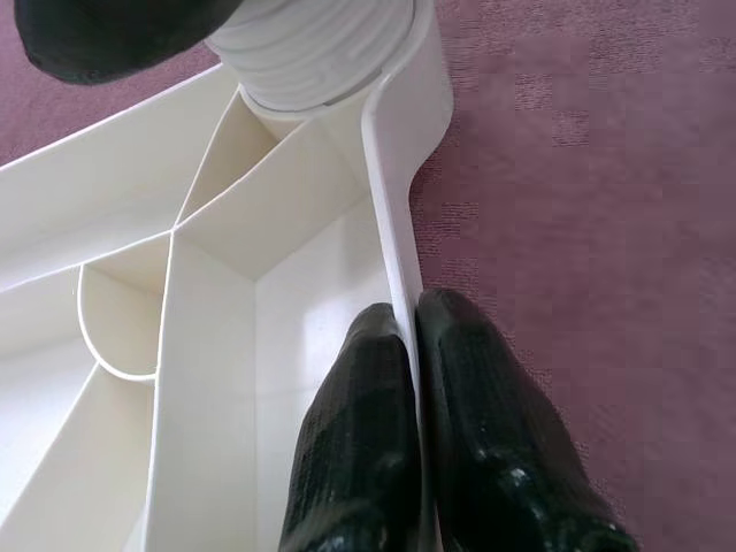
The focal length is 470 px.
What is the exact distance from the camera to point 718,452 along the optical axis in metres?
0.11

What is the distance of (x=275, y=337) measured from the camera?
0.16m

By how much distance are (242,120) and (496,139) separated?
8.9cm

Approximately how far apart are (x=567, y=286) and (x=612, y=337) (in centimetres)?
1.9

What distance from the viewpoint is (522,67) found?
0.18 metres

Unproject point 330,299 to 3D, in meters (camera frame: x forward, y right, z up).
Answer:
(0.156, -0.014, -0.009)

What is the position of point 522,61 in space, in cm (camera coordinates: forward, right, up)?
(17.8, 5.7, 8.1)

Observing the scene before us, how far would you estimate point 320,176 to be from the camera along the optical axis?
154mm

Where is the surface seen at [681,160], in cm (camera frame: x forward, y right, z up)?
(14.2, 9.4, 3.4)

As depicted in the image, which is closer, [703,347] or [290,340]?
[703,347]

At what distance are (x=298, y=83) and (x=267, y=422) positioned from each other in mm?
101

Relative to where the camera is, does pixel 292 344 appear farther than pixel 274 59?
Yes

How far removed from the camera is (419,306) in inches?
3.45

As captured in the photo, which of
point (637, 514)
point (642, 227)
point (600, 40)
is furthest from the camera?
point (600, 40)

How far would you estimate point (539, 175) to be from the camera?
15.5 cm

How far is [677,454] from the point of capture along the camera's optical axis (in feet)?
0.35

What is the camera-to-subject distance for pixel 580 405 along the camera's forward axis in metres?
0.12

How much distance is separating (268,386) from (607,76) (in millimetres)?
157

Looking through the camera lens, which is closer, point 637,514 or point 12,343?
point 637,514

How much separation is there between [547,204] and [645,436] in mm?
72

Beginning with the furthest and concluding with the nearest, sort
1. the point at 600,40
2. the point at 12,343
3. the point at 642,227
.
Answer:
the point at 12,343 → the point at 600,40 → the point at 642,227

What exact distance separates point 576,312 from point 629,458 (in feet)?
0.13

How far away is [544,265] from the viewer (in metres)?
0.14
